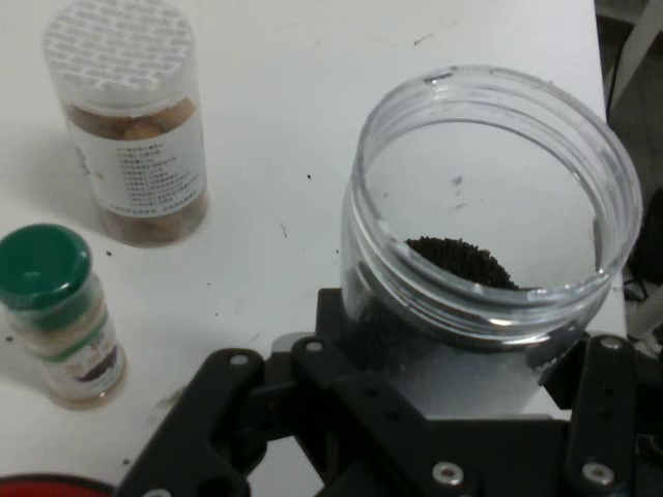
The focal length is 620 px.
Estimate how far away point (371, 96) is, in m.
0.449
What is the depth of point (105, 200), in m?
0.326
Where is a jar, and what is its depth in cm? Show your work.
Location: (120, 57)
Endpoints: (68, 127), (200, 116)
Apparent span = sqrt((200 - 68)^2 + (127 - 116)^2) = 132 px
Actual span: about 6.0 cm
Distance = focal length * actual span / apparent span = 620 * 6.0 / 132 = 28.2 cm
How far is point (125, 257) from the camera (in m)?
0.355
